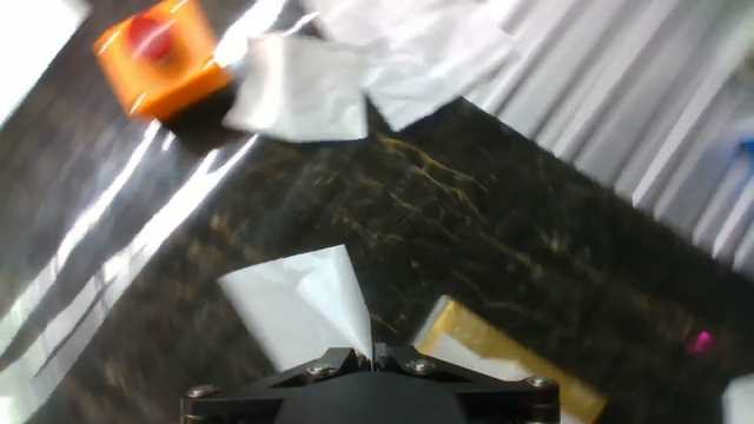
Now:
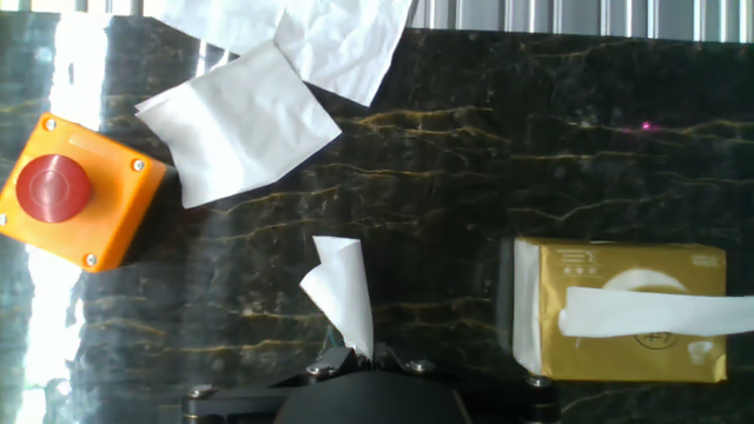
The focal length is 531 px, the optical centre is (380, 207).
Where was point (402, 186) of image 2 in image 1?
[383, 203]
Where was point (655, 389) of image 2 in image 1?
out of view
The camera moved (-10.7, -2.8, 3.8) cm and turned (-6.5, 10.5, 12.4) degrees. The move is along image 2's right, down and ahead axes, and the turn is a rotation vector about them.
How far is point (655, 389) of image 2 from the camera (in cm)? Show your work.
In image 1: out of view, so can't triangulate
Estimated depth ≈ 41.8 cm
